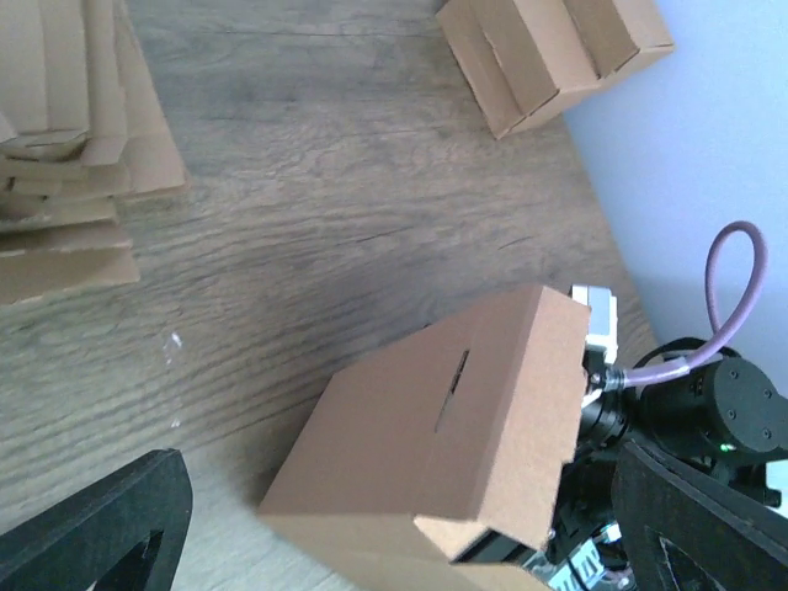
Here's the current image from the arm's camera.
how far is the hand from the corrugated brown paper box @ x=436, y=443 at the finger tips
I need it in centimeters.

approx 13.7 centimeters

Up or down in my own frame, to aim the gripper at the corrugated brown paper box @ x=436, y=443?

down

